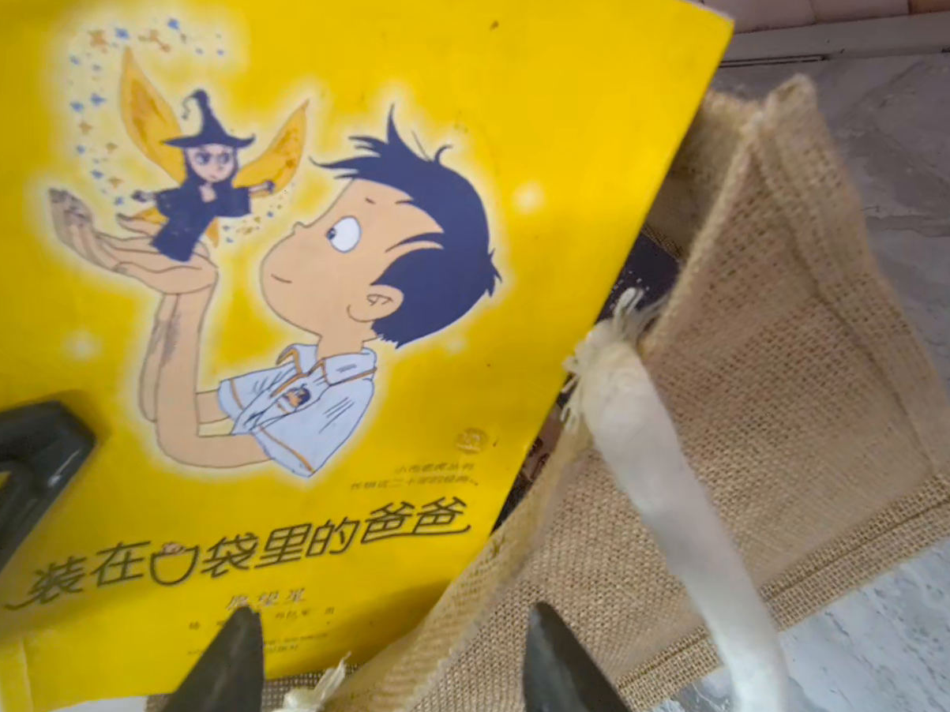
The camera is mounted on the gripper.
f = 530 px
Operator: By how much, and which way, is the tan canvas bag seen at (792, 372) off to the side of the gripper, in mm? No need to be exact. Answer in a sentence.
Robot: Measured sideways from the fingers, the position of the tan canvas bag seen at (792, 372) is 102 mm to the right.
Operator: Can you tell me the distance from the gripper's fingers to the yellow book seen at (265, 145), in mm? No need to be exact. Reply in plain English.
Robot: Straight-line range from the fingertips to the yellow book seen at (265, 145): 90 mm.
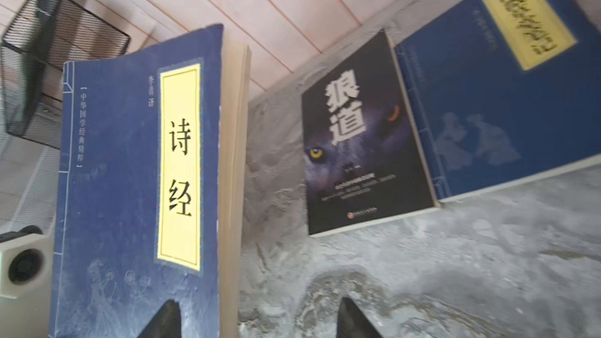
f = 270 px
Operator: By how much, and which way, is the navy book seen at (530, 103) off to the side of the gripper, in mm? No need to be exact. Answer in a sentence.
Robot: Measured sideways from the fingers, the position of the navy book seen at (530, 103) is 205 mm to the right.
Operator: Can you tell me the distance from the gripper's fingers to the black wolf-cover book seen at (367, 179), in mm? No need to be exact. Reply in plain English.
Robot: Straight-line range from the fingertips to the black wolf-cover book seen at (367, 179): 239 mm.
